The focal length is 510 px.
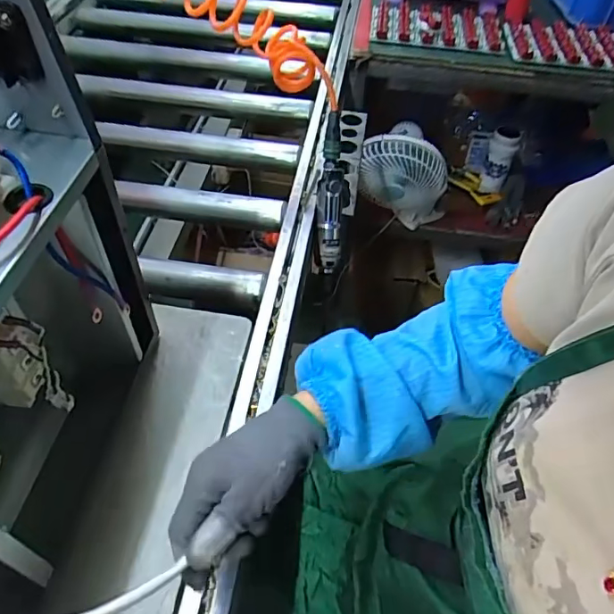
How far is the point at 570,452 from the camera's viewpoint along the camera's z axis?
25.3 cm

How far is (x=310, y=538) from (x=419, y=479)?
0.503ft

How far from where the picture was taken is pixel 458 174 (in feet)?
4.298

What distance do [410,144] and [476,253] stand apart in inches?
17.45

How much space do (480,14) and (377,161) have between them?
0.392m

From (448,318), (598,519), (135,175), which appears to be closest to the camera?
(598,519)

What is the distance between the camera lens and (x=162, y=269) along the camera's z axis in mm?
662

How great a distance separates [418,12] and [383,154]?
0.973 feet

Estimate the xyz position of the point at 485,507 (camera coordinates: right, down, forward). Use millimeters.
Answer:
(104, 118, 301)

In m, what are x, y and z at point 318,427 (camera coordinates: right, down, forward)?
(0.008, 0.090, 0.383)

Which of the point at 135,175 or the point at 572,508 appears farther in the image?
the point at 135,175

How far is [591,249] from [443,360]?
0.483 feet

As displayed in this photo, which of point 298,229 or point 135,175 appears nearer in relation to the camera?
point 298,229

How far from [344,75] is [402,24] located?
172 mm

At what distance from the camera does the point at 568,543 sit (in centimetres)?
23.9

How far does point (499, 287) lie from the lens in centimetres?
39.5

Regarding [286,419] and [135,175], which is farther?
[135,175]

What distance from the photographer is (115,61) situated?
40.32 inches

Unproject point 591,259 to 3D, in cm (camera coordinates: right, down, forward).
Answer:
(15.1, -2.5, 27.3)

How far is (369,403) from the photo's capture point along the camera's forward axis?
0.389 metres

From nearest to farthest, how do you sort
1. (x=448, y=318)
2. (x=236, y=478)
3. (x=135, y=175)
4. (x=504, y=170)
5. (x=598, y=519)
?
(x=598, y=519) < (x=236, y=478) < (x=448, y=318) < (x=135, y=175) < (x=504, y=170)

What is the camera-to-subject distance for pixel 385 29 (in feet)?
3.298

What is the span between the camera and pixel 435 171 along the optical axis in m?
1.084
